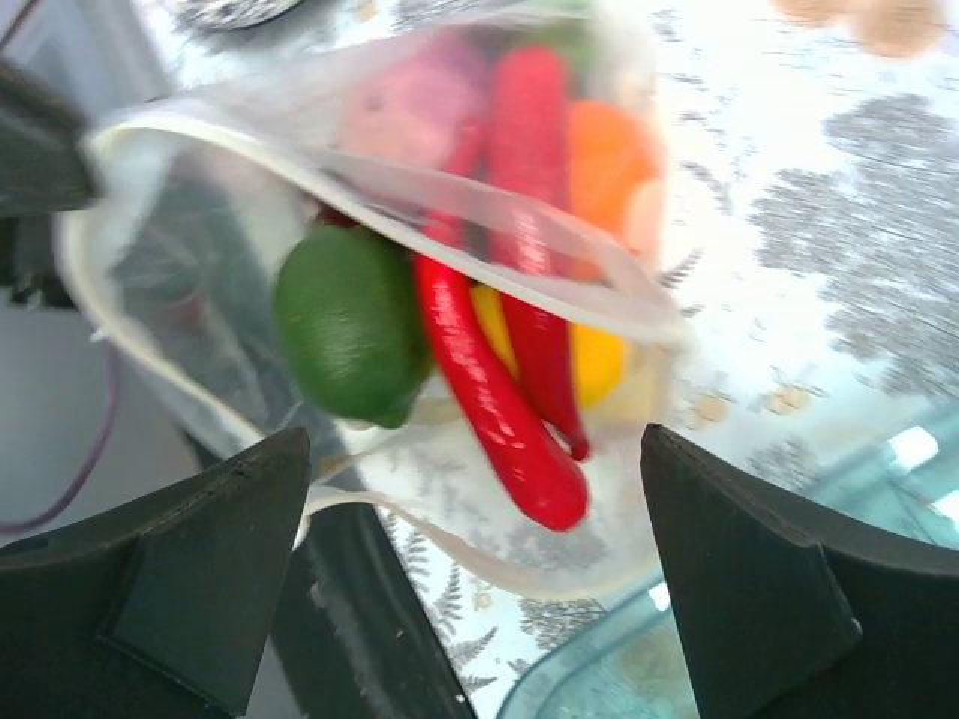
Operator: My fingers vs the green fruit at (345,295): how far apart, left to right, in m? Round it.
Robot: Something like 0.05 metres to the left.
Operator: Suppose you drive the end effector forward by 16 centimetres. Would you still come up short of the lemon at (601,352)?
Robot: Nope
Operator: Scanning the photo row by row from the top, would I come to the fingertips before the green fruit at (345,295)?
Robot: Nope.
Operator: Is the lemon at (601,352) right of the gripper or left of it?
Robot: Right, I think.
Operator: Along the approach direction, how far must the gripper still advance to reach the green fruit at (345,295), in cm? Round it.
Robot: About 8 centimetres along the axis.
